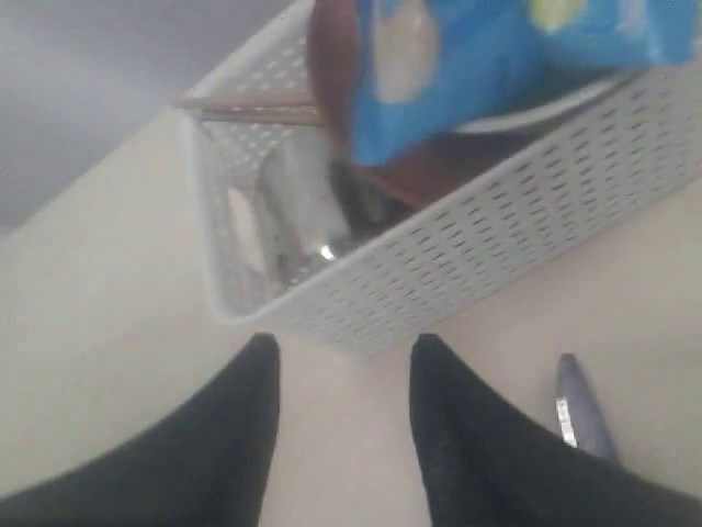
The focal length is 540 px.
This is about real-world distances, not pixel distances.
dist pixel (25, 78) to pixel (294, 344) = 0.51 m.
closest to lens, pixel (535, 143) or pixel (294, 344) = Pixel (535, 143).
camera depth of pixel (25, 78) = 0.61 m.
